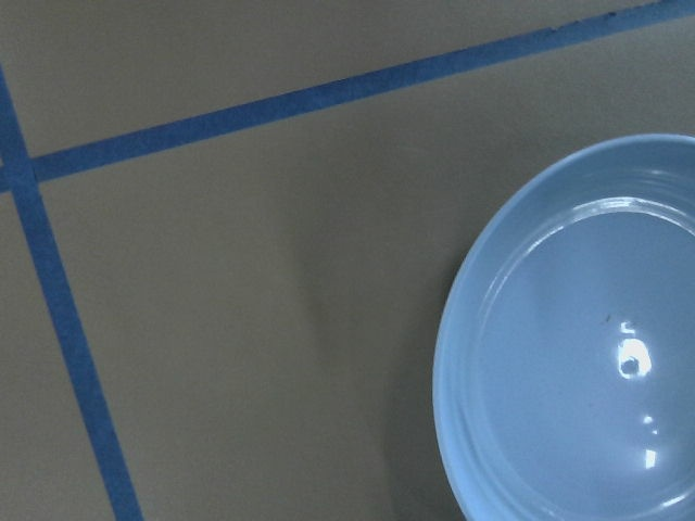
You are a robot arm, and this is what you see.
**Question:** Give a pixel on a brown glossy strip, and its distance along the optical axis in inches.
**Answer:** I can't spot any brown glossy strip.

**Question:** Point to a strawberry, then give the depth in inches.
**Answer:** I can't find the strawberry in this picture.

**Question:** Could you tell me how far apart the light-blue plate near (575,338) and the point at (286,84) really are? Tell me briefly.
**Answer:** Just about 6.3 in.

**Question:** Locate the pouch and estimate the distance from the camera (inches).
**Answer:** I can't find the pouch in this picture.

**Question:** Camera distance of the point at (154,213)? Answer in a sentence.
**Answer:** The camera is 7.8 in from the point at (154,213).

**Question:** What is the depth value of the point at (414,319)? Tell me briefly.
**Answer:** Somewhere near 8.4 in.

